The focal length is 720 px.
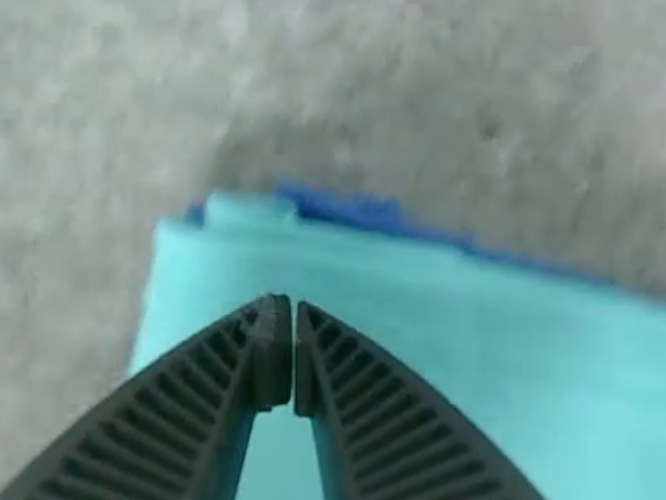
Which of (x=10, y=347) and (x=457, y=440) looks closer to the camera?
(x=457, y=440)

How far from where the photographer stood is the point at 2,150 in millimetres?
164

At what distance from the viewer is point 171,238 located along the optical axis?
0.467ft

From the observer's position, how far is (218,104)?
171mm

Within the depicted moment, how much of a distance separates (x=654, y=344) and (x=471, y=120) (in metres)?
0.070

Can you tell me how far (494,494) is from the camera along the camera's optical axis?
0.290 feet

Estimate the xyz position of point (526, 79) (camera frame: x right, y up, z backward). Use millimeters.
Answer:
(50, 44, -183)

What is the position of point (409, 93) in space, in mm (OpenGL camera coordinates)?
(19, 39, -178)

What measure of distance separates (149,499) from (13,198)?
0.333ft

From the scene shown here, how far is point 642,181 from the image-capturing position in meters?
0.190

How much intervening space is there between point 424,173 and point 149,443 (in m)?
0.107

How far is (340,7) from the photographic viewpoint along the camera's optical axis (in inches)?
6.84

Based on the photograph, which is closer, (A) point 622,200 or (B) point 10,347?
(B) point 10,347

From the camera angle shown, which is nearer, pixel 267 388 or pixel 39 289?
pixel 267 388

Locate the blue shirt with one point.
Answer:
(339,211)

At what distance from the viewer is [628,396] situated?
0.145 metres

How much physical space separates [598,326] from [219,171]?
0.299 feet

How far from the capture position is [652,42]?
188 mm
